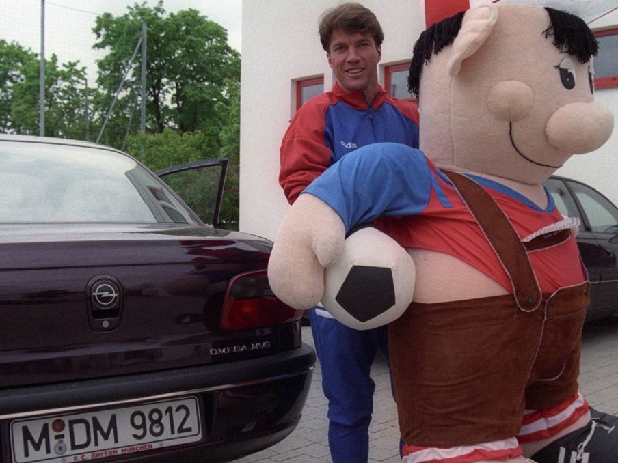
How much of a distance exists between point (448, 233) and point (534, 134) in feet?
1.25

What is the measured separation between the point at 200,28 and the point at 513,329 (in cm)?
4067

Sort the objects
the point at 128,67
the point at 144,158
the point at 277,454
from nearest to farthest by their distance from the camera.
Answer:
the point at 277,454, the point at 144,158, the point at 128,67

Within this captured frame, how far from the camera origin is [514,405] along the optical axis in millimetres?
2072

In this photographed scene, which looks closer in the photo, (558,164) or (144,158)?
(558,164)

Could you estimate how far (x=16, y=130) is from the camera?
156 feet

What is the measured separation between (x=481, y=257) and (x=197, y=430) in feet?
3.59

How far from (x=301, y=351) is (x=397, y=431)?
1.54m

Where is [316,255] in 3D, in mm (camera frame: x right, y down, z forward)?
(18, 63, 1970)

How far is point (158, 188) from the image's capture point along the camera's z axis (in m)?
3.57

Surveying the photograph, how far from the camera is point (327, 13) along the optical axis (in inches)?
110

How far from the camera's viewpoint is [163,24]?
1578 inches

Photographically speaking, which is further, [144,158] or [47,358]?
[144,158]

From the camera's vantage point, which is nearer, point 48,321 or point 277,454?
point 48,321

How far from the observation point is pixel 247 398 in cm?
259

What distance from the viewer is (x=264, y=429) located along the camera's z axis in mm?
2662

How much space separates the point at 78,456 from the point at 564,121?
1.70 metres

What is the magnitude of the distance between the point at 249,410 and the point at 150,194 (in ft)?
4.09

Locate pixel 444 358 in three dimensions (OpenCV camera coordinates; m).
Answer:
(0.35, 0.34, 2.03)

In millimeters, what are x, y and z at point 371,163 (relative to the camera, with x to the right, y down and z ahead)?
(166, -182, 2058)

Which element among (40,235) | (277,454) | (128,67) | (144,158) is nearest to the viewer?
(40,235)

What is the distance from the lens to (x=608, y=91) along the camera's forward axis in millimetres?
9209

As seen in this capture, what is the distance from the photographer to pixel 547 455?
91.7 inches
